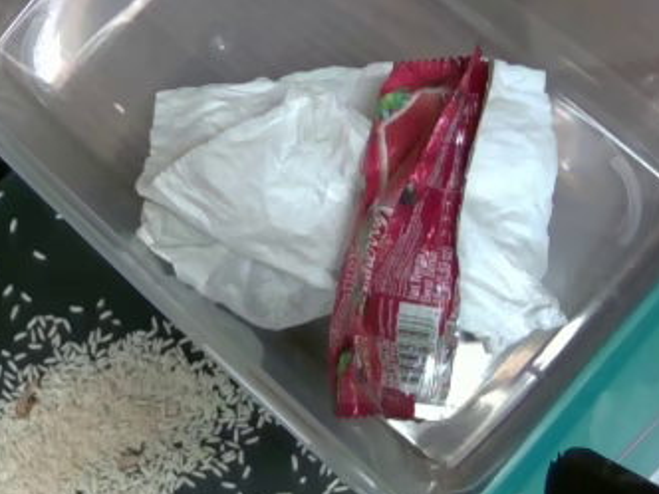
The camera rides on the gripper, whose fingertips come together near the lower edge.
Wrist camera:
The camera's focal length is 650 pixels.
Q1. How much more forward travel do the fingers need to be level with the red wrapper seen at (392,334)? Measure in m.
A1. 0.129

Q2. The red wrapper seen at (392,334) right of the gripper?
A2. yes

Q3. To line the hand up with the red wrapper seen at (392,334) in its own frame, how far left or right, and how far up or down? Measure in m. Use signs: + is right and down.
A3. [0.056, 0.062]

